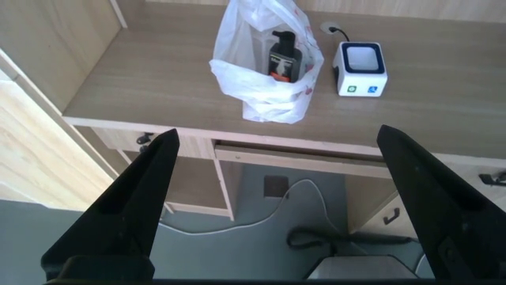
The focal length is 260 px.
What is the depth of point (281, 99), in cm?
47.1
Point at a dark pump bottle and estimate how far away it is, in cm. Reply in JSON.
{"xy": [285, 55], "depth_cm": 51.9}
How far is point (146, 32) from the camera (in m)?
0.731
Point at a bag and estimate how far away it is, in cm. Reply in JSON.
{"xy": [274, 99], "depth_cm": 47.2}
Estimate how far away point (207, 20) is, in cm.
76.6
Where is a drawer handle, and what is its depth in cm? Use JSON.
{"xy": [387, 221], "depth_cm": 85.3}
